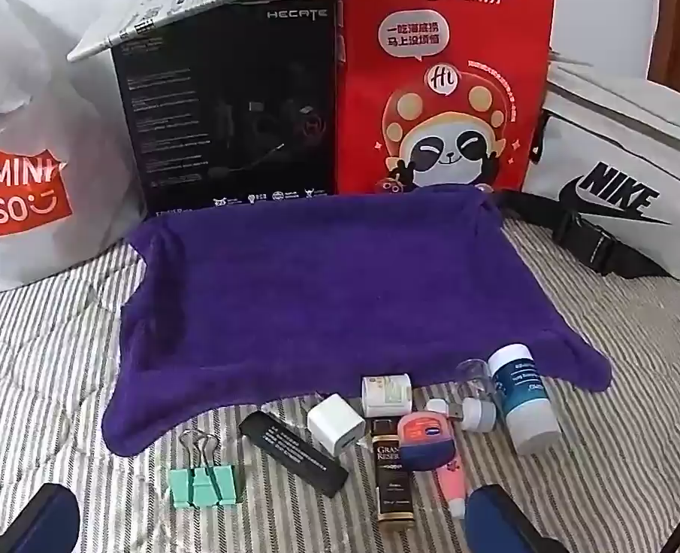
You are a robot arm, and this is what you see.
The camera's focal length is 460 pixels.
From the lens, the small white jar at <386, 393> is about 11.8 in away.
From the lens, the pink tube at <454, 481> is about 10.5 in away.
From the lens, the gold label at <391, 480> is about 10.6 in away.
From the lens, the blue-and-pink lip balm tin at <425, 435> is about 10.8 in away.
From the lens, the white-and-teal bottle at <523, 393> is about 11.7 in away.
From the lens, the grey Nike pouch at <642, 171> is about 17.3 in away.
